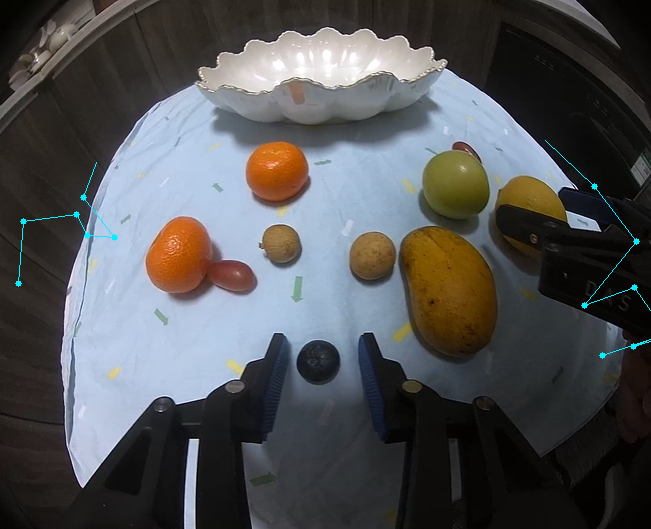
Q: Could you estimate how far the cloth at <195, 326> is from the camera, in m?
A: Maybe 0.133 m.
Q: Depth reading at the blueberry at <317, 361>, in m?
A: Approximately 0.112 m.
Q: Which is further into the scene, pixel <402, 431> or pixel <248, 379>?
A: I'd go with pixel <248, 379>.
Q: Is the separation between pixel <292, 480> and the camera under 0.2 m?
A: Yes
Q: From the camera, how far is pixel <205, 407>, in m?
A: About 0.065 m from the camera.
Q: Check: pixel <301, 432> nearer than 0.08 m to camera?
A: No
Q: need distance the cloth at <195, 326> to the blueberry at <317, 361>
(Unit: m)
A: Roughly 0.077 m.
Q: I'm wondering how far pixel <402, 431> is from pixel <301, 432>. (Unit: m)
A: About 0.062 m apart.
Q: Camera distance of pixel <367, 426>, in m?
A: Close to 0.105 m.
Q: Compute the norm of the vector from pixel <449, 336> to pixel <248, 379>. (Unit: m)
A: Approximately 0.086 m.
